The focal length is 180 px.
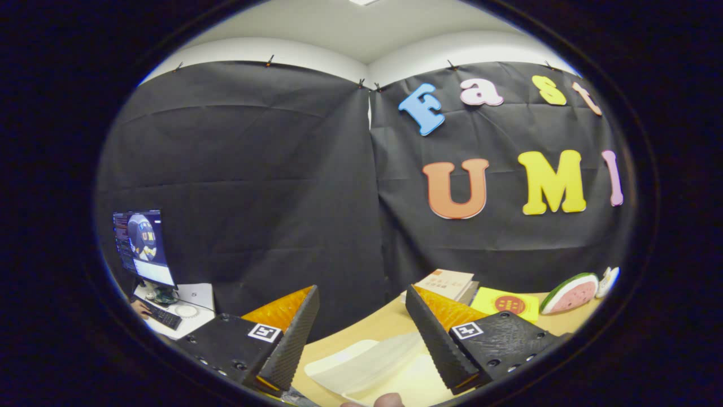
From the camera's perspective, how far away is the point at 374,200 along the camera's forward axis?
1019 mm

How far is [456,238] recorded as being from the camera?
801 millimetres

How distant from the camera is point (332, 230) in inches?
34.09

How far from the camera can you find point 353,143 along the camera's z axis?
3.141 feet

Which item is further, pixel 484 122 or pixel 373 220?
pixel 373 220

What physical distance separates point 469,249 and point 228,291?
116.6 centimetres

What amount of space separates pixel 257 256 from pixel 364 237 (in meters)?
0.555

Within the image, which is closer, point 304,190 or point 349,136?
point 304,190

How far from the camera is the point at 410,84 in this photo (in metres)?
0.889

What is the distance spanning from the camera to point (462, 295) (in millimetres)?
468

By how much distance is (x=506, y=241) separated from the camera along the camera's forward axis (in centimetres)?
62.7

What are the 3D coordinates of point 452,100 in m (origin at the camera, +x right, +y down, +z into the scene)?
(0.470, -0.666, 0.753)

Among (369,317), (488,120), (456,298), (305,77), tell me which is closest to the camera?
(456,298)

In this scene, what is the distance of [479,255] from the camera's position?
716 mm

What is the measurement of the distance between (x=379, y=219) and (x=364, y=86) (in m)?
1.080

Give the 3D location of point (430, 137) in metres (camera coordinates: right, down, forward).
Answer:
(0.348, -0.432, 0.883)

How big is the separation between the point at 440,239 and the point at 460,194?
0.276m
